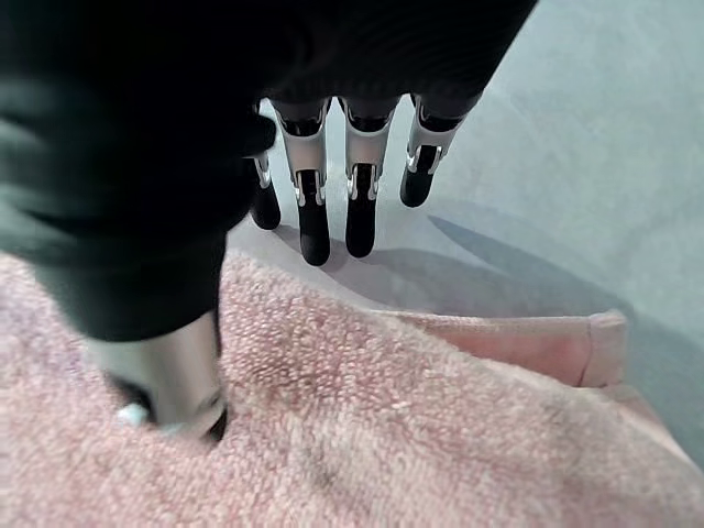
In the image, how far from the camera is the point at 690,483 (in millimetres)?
129

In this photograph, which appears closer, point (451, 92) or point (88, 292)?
point (88, 292)

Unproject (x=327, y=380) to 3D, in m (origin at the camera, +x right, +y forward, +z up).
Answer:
(-0.002, 0.108, -0.031)

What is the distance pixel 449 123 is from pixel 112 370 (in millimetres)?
119

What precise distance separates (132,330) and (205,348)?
0.053ft

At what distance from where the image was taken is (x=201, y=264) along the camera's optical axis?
2.92 inches

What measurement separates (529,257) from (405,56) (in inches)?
6.80

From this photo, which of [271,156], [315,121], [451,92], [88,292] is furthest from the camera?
[271,156]

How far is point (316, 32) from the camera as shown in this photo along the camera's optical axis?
0.066 metres

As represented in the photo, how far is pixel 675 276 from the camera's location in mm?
211

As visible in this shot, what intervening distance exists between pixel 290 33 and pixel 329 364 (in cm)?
8.5

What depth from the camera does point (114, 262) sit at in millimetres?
64

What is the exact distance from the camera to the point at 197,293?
7.7cm

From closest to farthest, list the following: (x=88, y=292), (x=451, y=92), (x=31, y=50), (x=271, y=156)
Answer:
(x=31, y=50) < (x=88, y=292) < (x=451, y=92) < (x=271, y=156)

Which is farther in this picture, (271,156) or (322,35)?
(271,156)

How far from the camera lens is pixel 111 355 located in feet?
0.244

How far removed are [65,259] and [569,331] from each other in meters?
0.174

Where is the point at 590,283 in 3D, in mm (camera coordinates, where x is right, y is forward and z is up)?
(153, 209, -2)

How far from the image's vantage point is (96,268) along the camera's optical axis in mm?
63

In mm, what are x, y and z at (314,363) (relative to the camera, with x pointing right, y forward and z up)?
(-7, 110, -26)

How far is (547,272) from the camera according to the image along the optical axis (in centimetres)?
20.9

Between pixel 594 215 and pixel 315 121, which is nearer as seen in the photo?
pixel 315 121
